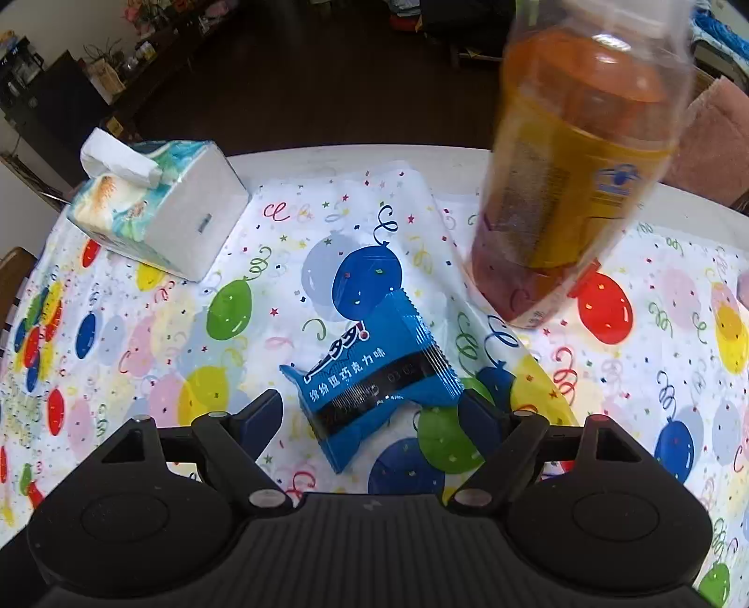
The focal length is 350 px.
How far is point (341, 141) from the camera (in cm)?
125.5
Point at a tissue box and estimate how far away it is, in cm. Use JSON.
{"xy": [172, 227], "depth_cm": 19.9}
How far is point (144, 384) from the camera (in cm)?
21.9
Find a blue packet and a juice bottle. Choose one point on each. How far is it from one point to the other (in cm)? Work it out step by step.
Blue packet: at (388, 362), depth ~ 16.5 cm
Juice bottle: at (597, 79), depth ~ 6.2 cm
Gap across the image ~ 9.9 cm
Depth gap = 16.5 - 6.2 = 10.3 cm
Total distance = sqrt(gap across the image**2 + depth gap**2) = sqrt(9.9**2 + 10.3**2) = 14.3 cm
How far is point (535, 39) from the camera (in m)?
0.068
